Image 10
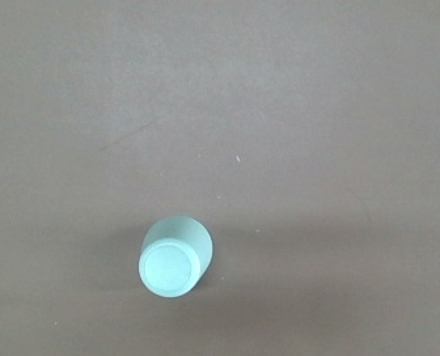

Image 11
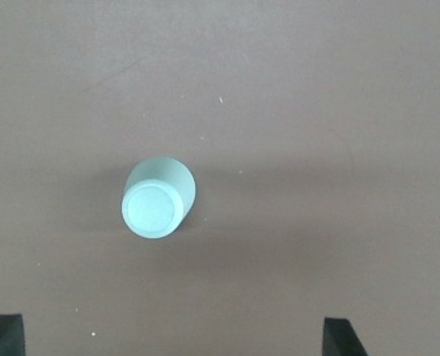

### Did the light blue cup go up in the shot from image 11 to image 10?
No.

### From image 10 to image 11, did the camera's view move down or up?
Down.

